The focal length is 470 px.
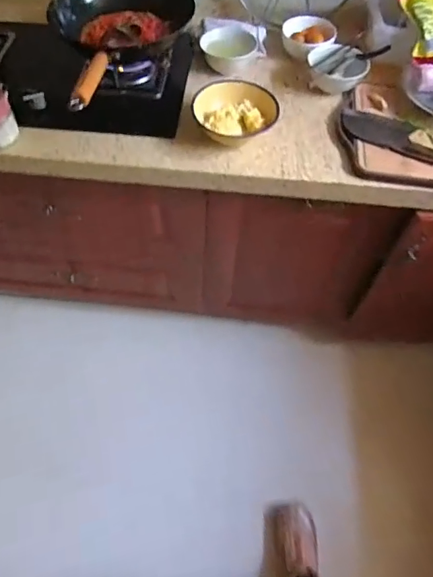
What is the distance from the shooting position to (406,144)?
35.69 inches

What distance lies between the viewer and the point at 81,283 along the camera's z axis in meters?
1.396

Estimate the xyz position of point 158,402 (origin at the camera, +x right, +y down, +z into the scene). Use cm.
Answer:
(-21.9, 41.8, 180.4)

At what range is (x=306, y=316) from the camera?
1.488m

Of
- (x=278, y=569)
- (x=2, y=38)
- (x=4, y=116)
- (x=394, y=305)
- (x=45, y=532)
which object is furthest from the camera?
(x=45, y=532)

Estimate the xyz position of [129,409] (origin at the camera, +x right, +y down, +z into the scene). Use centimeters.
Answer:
(-32.8, 44.5, 180.3)

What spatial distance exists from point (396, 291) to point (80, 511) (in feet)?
4.304

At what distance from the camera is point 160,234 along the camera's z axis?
46.24 inches

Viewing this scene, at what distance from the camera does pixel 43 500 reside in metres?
1.739

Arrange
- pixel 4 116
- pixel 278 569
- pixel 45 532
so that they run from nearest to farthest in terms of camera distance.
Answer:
pixel 4 116
pixel 278 569
pixel 45 532

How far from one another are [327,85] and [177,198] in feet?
1.351

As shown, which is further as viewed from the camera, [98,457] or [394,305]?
[98,457]

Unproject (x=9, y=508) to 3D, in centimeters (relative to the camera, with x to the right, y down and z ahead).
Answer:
(-73.1, 76.2, 171.7)

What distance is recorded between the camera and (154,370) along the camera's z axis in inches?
71.19

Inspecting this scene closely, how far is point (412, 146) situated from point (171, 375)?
1.220 m

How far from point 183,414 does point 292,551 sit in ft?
2.256

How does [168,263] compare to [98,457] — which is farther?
[98,457]

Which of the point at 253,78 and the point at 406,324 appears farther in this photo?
the point at 406,324

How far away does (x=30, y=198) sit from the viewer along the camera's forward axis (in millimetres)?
1196

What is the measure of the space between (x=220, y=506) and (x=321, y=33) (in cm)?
155.7

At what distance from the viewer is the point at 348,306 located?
4.631 ft

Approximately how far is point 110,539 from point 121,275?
3.173 ft

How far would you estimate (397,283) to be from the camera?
1291 mm
